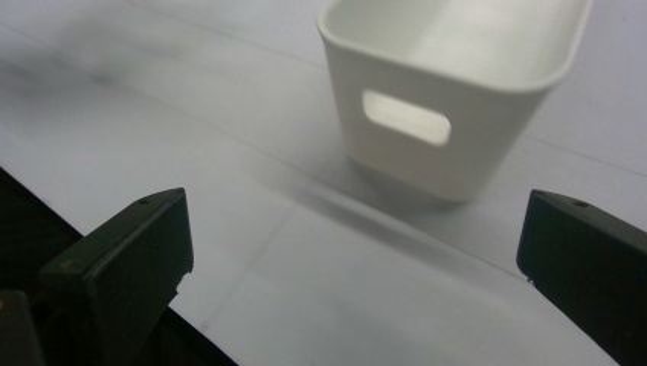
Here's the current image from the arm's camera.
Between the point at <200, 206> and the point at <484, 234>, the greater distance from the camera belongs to the point at <200, 206>.
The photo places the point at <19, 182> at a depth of 24.3 centimeters.
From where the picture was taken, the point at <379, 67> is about 13.2 centimeters away.
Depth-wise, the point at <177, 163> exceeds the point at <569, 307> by 15.7 centimeters.
